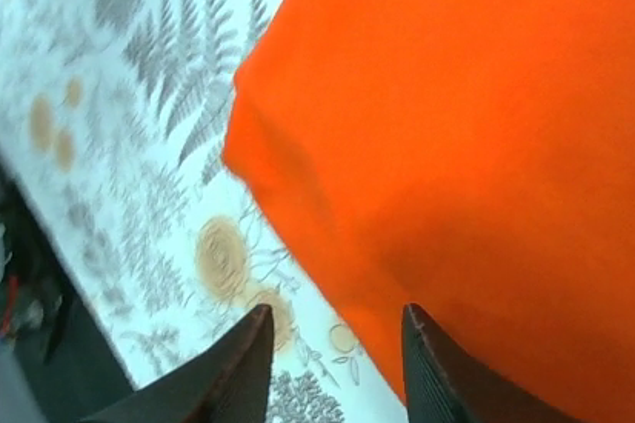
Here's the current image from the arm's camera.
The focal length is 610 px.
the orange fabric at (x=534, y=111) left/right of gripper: right
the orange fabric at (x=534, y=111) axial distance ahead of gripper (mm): 36
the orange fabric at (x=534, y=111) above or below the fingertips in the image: above
